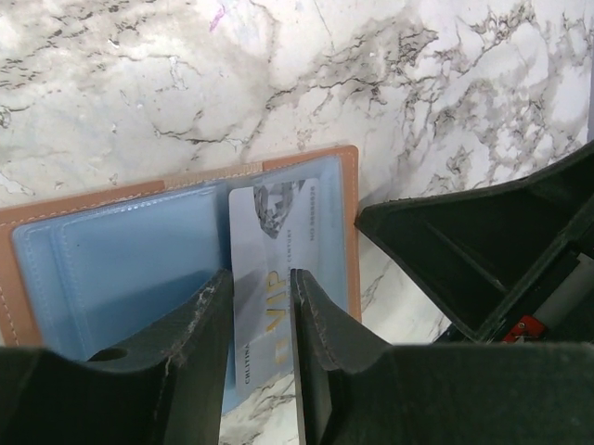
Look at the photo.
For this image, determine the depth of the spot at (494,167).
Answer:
31.8 cm
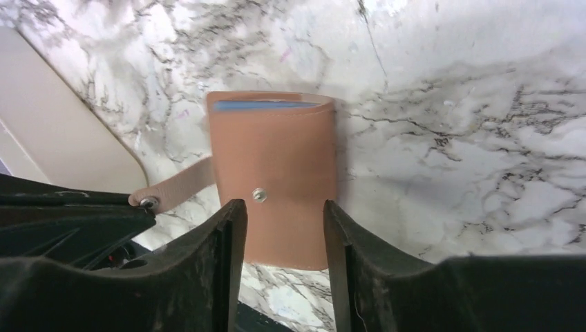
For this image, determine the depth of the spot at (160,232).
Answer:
36.2 cm
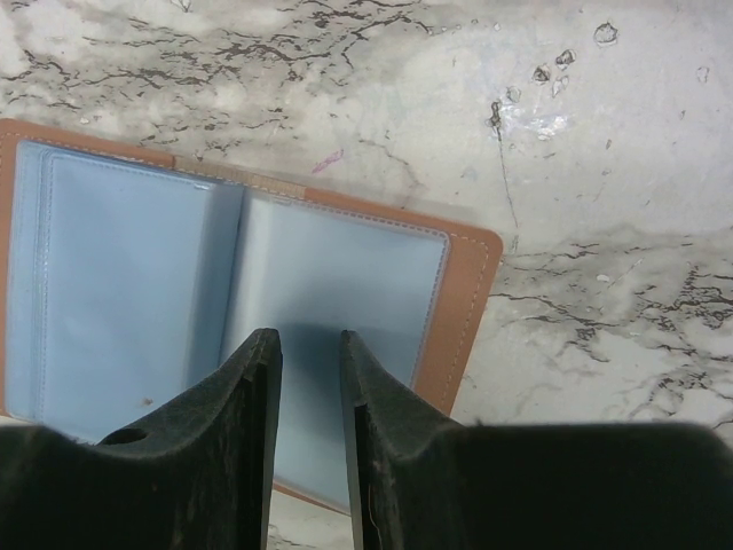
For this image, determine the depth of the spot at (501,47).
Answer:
14.2 cm
